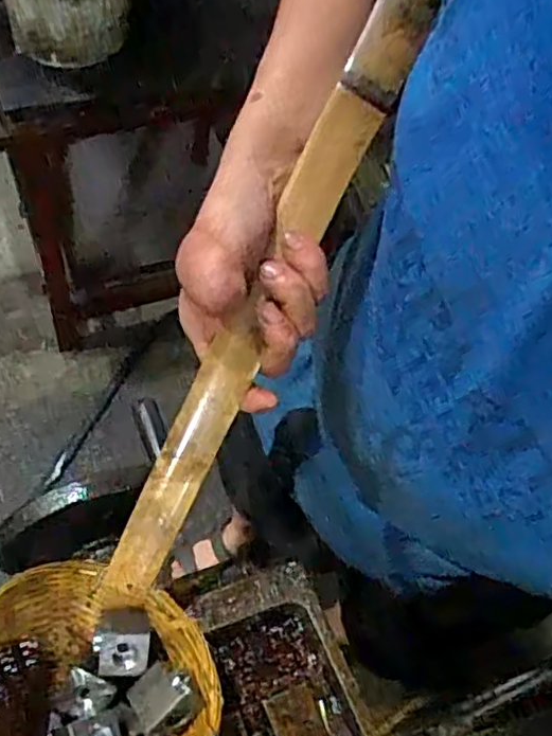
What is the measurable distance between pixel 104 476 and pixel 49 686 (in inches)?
38.22

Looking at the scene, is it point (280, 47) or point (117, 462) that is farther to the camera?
point (117, 462)

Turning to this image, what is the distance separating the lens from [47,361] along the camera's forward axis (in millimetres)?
1476

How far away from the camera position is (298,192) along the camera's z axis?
0.359m

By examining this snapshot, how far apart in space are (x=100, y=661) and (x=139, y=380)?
3.463 feet

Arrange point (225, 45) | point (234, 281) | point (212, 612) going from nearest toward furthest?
point (234, 281) < point (212, 612) < point (225, 45)

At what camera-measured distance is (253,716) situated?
42.9 cm

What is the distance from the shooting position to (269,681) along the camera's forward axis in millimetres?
444

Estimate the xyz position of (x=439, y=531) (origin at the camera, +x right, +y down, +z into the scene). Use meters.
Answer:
(0.102, 0.104, 0.437)

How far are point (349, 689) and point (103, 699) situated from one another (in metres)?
0.156

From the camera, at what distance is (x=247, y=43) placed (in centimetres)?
124.1

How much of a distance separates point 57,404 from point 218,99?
2.269ft

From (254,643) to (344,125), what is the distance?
1.064 feet

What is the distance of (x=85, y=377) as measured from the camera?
150.8 centimetres

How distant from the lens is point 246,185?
14.06 inches

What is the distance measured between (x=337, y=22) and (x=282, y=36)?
0.030 metres

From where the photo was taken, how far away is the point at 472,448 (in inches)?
14.28

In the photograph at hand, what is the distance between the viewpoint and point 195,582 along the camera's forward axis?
44.9 cm

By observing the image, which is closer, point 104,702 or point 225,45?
point 104,702

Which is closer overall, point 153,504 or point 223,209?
point 223,209

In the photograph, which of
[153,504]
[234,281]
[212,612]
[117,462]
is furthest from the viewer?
[117,462]

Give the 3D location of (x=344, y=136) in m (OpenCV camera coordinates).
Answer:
(0.033, -0.113, 0.359)

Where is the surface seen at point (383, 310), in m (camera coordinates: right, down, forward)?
(0.054, -0.028, 0.369)
